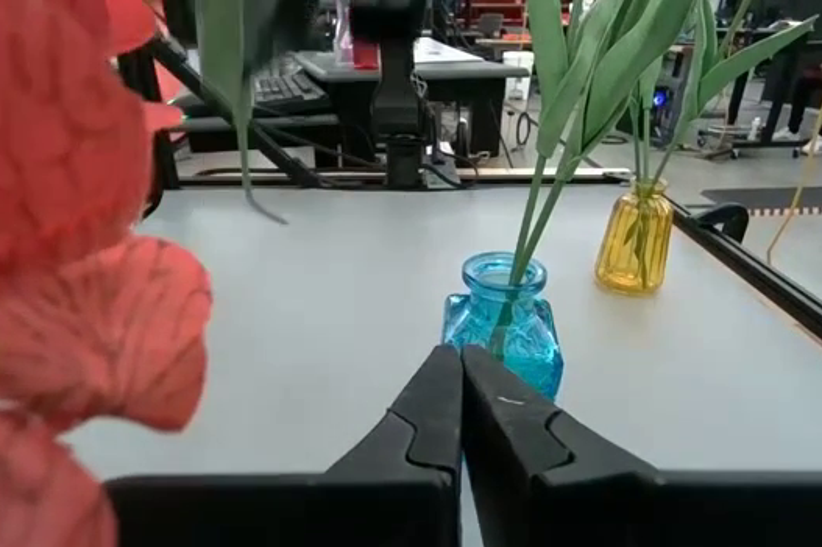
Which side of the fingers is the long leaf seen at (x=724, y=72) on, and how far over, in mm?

221 mm to the right.

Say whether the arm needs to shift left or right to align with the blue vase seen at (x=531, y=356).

Right.

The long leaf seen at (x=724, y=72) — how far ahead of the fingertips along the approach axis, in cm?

~31.4 cm.

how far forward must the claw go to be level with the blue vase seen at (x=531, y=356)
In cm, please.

~14.7 cm.

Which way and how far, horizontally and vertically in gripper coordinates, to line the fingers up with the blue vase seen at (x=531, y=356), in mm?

53 mm to the right, then 76 mm down.

